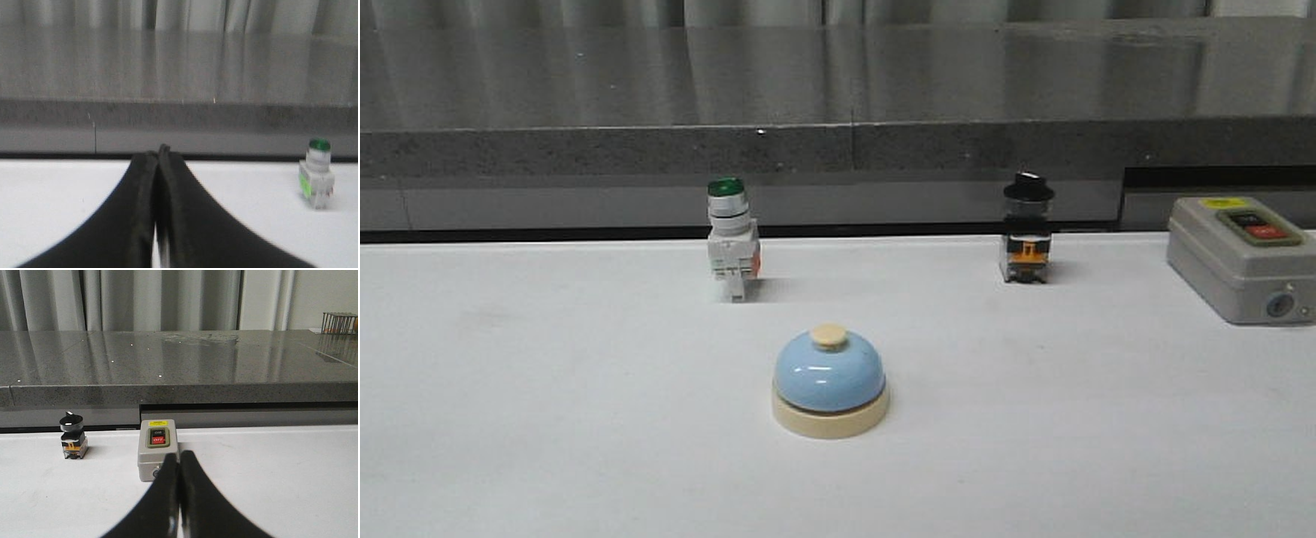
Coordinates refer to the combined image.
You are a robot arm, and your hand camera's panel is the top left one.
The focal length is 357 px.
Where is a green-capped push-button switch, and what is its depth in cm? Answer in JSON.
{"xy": [317, 174], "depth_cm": 43.6}
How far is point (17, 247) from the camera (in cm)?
37.2
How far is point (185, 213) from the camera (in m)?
0.080
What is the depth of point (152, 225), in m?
0.089
